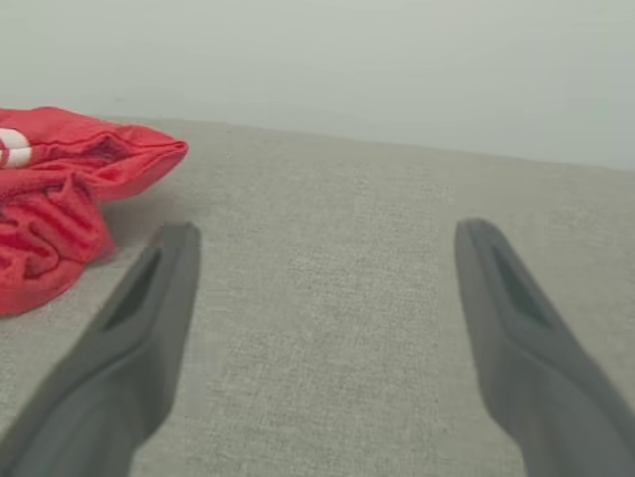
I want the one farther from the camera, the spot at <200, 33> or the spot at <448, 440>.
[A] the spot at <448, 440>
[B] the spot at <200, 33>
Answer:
B
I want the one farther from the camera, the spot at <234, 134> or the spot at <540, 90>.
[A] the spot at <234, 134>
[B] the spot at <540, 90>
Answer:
B
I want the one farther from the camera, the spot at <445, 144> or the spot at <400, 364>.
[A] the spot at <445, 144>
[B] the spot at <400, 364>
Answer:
A
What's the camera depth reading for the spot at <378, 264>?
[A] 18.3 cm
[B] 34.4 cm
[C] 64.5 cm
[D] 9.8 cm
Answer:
B
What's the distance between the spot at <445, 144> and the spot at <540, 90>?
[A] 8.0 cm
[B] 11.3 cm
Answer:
B
